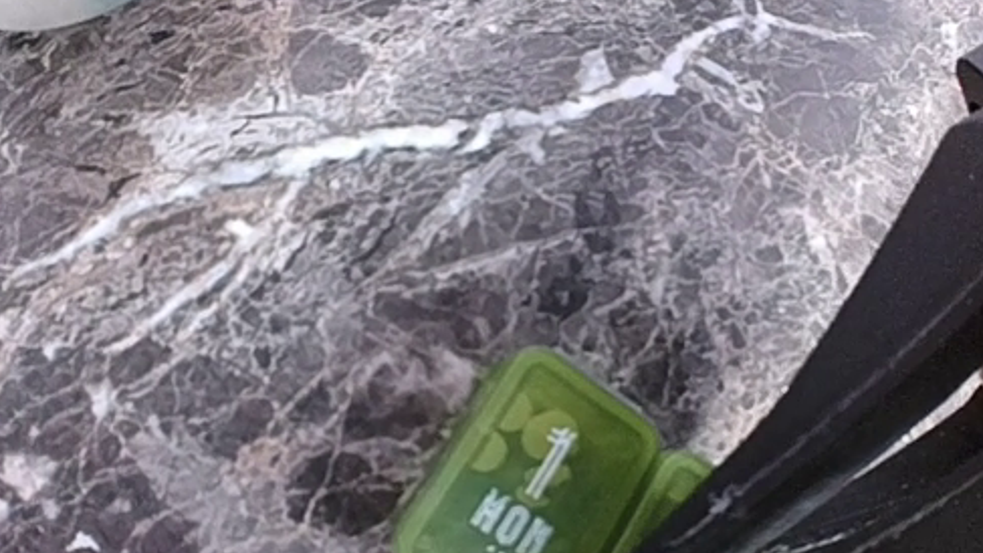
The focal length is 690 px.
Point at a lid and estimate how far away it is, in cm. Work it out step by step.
Position in the image: (523, 505)
Edge pixels: (450, 444), (608, 546)
Span in pixels = √((608 − 450)² + (546 − 444)²) = 188 px
Actual span ≈ 2.9 cm
Distance from the camera = focal length × actual span / span in pixels = 690 × 2.9 / 188 = 10.6 cm
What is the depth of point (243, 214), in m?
0.119
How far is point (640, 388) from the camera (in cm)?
13.5
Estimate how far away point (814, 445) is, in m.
0.072
